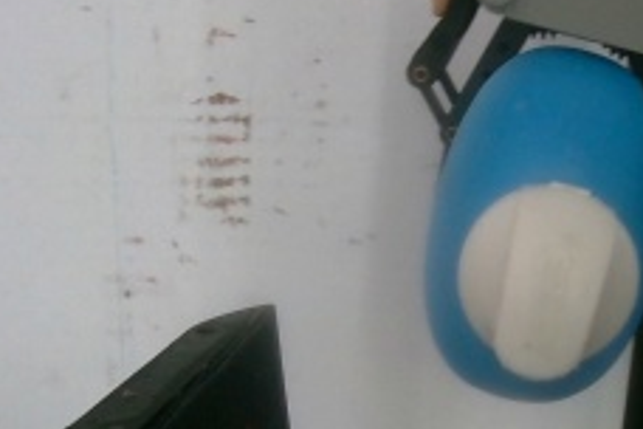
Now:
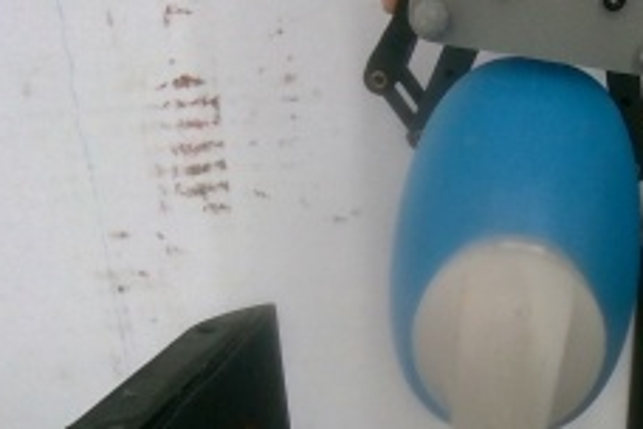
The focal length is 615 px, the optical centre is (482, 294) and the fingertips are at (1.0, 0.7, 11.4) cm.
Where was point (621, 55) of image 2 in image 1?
out of view
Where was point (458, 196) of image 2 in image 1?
[508, 149]
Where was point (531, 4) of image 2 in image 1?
out of view
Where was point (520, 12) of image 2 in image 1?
out of view
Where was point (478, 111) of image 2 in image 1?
[527, 82]
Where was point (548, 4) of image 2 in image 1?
out of view
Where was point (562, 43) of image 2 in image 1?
[612, 24]
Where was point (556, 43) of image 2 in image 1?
[607, 23]
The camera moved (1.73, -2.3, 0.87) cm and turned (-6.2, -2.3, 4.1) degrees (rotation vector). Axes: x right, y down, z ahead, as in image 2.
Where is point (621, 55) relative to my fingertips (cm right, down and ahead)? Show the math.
In image 1: out of view, so can't triangulate
Depth ≈ 14.2 cm
Right of the camera = (x - centre x) × depth / focal length = (621 - 482) × 14.2 / 615 = 3.2 cm
Down from the camera = (y - centre y) × depth / focal length = (55 - 294) × 14.2 / 615 = -5.5 cm
From the fingertips = (right, down, depth) - fingertips = (3.2, -5.5, 14.2) - (1.0, 0.7, 11.4) = (2.2, -6.2, 2.8) cm
Would closing now pinch that exact spot? no
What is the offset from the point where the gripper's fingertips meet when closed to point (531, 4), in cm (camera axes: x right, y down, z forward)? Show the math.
In image 1: out of view, so can't triangulate
Depth ≈ 14.2 cm
Right of the camera = (x - centre x) × depth / focal length = (531 - 482) × 14.2 / 615 = 1.1 cm
Down from the camera = (y - centre y) × depth / focal length = (4 - 294) × 14.2 / 615 = -6.7 cm
From the fingertips = (right, down, depth) - fingertips = (1.1, -6.7, 14.2) - (1.0, 0.7, 11.4) = (0.1, -7.4, 2.8) cm
Would closing now pinch that exact spot? no
